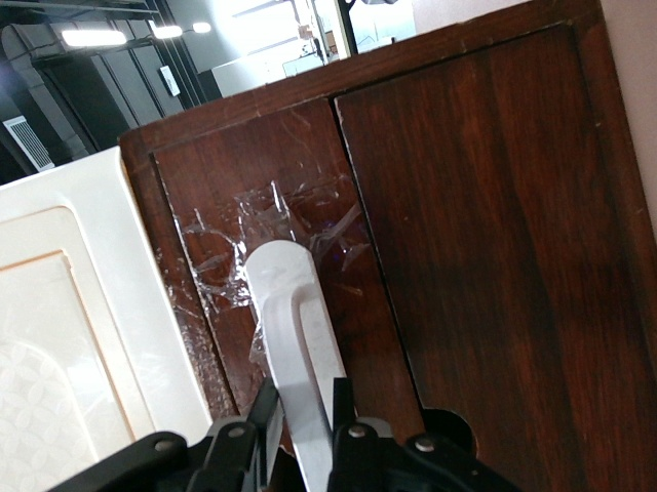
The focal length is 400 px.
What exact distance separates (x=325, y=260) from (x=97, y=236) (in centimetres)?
10.4

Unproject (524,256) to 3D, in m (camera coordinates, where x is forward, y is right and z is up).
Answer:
(0.172, 0.083, -0.002)

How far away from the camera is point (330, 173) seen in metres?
0.171

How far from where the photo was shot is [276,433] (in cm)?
14.7

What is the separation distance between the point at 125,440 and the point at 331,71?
7.78 inches

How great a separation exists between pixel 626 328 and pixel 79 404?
25.7 cm

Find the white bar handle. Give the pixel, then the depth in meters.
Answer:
(297, 349), 0.152 meters

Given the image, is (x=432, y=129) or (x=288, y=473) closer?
(x=432, y=129)

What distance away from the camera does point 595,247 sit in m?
0.170

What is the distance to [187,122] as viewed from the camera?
0.170 m

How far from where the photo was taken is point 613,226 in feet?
0.554

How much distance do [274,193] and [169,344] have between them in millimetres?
86

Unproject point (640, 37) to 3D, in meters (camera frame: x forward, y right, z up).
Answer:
(0.151, 0.117, 0.082)

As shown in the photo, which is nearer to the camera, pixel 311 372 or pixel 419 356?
pixel 311 372

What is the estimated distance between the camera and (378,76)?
0.165m

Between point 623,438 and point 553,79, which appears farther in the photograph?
point 623,438

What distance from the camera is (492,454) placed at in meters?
0.185

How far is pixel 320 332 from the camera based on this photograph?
163mm
